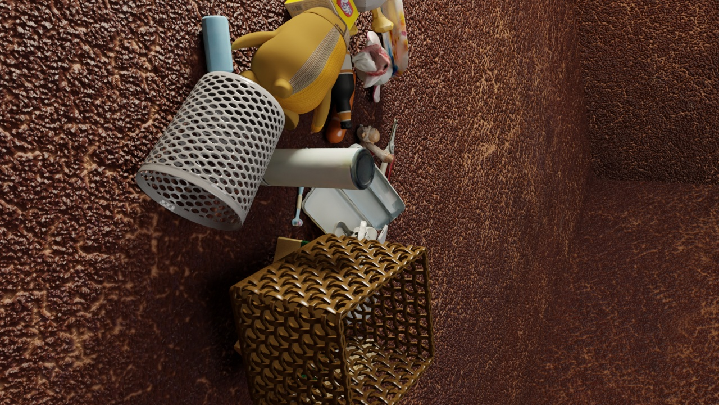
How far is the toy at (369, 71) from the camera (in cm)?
110.6
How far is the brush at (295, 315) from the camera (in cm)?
99.6
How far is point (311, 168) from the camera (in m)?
0.825
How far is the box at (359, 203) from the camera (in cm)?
110.0
